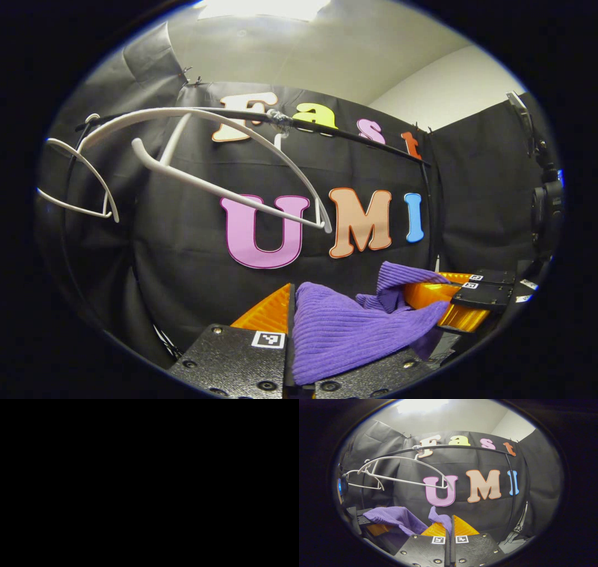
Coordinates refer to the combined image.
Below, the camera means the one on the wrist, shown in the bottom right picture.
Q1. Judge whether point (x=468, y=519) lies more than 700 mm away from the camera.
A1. no

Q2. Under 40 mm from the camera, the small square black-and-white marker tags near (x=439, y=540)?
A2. no

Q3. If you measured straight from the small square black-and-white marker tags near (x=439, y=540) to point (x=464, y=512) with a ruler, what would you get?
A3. 569 mm

